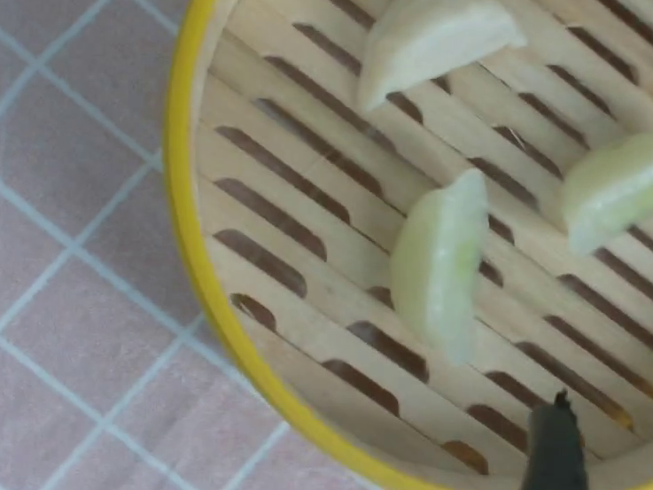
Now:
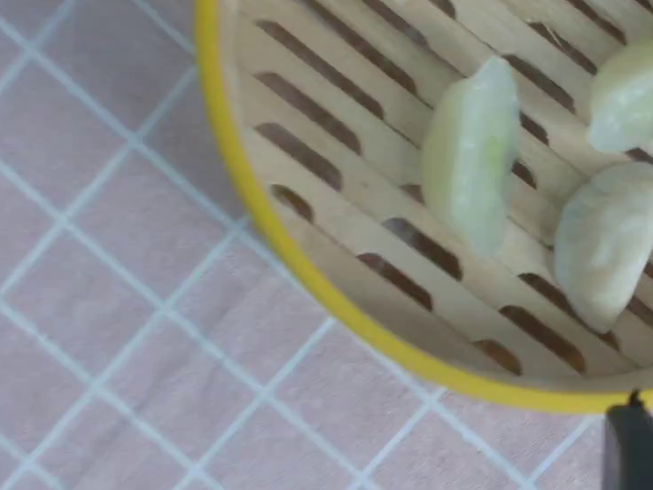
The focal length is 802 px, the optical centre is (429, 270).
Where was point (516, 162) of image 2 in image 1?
[483, 262]
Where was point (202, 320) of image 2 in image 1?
[146, 433]
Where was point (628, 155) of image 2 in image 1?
[595, 255]
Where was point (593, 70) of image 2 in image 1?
[557, 172]
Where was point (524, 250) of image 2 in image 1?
[490, 348]
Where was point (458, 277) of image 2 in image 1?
[424, 379]
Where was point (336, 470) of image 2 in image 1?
out of view
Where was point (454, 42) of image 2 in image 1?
[422, 148]
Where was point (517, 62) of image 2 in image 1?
[483, 164]
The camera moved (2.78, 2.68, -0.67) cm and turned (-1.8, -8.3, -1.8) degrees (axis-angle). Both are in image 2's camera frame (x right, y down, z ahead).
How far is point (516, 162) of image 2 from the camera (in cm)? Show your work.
Same point in image 1: (483, 262)
Lens distortion: small
Corrected for the turn = (483, 262) rotated by (1.8, 8.3, 1.8) degrees = (602, 240)
Shift in x = 602 - 516 = 86 px
Pixels from centre = 602 - 429 = 173 px
Depth = (focal length * move right - pixels from centre * move ahead) / shift = (802 * 2.78 - 173 * (-0.67)) / 86 = (2229.56 - (-115.91)) / 86 = 2345.47 / 86 = 27.3 cm
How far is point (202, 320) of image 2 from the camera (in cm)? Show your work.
Same point in image 1: (146, 433)
Lens distortion: small
Corrected for the turn = (146, 433) rotated by (1.8, 8.3, 1.8) degrees = (268, 394)
Shift in y = 394 - 320 = 74 px
Pixels from centre = 394 - 270 = 124 px
Depth = (focal length * move down - pixels from centre * move ahead) / shift = (802 * 2.68 - 124 * (-0.67)) / 74 = (2149.36 - (-83.08)) / 74 = 2232.44 / 74 = 30.2 cm
